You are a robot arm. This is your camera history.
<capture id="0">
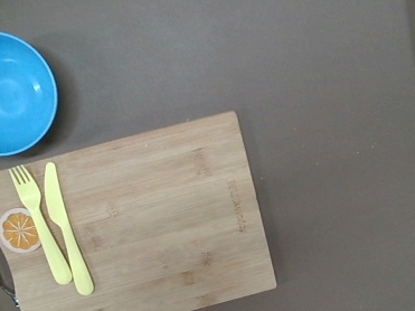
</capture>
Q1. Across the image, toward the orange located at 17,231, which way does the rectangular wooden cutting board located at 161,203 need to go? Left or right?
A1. left

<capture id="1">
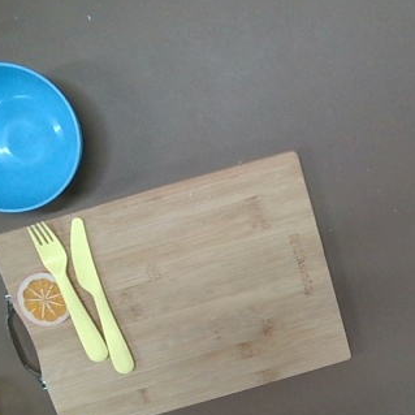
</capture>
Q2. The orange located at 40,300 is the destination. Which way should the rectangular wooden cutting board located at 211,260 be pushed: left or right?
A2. left

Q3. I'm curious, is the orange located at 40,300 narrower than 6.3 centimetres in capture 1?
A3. yes

